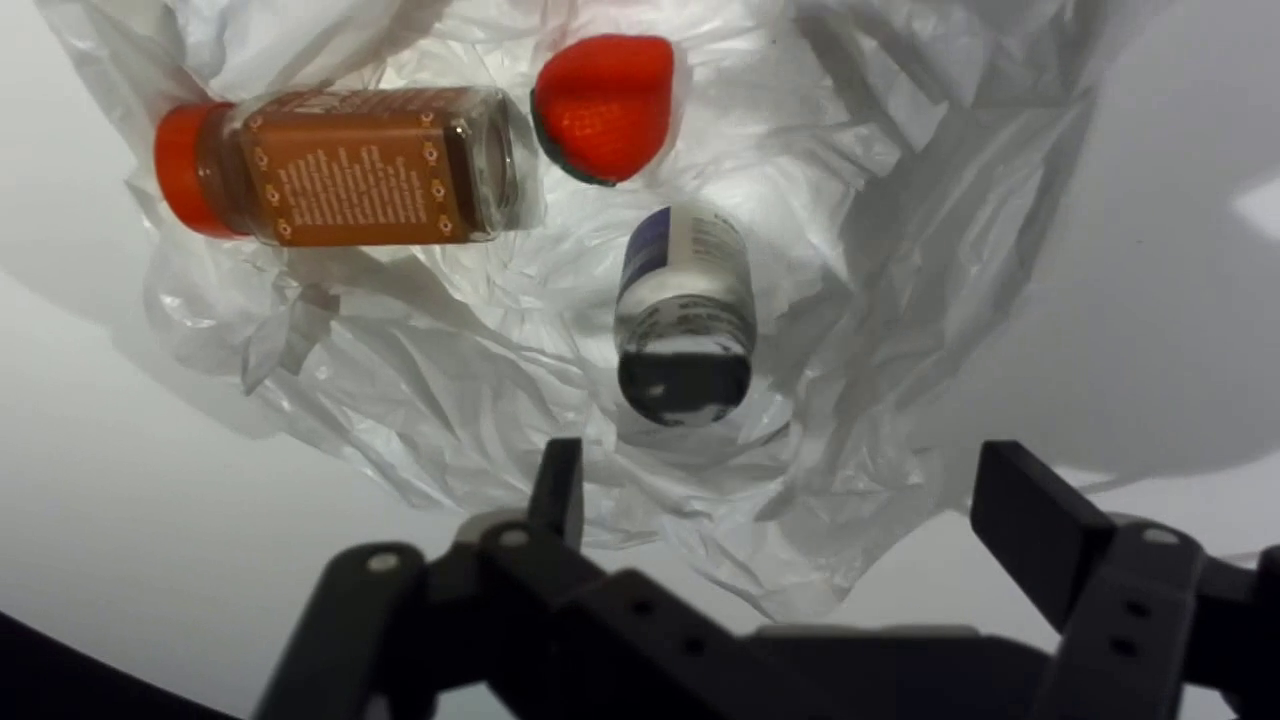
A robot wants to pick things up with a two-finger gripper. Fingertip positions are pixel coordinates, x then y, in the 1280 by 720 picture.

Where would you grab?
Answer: [[584, 301], [788, 336]]

